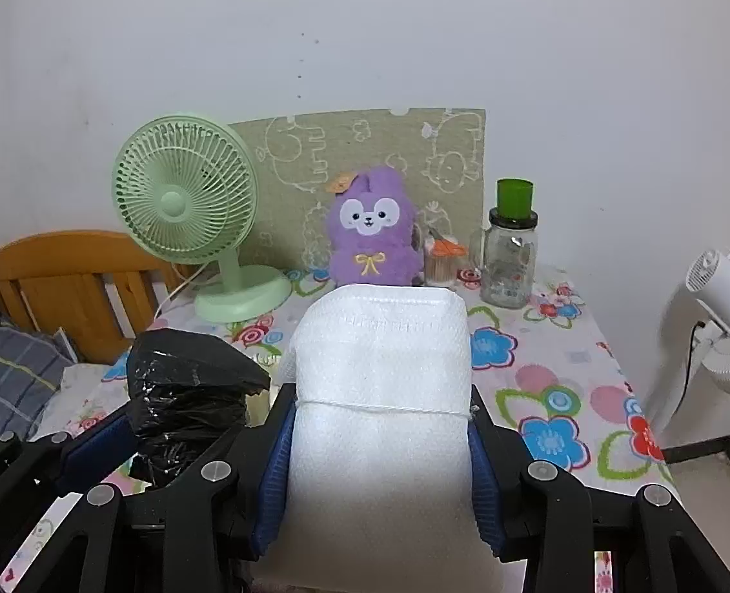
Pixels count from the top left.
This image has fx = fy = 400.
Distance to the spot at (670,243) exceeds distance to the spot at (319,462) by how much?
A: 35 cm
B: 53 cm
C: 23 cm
B
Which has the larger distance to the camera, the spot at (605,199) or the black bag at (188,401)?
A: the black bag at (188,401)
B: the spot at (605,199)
B
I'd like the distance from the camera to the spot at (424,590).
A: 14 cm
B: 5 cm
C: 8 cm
C
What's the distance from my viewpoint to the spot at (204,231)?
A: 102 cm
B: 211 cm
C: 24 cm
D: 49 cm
D
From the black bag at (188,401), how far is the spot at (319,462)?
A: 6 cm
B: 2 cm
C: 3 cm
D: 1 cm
A
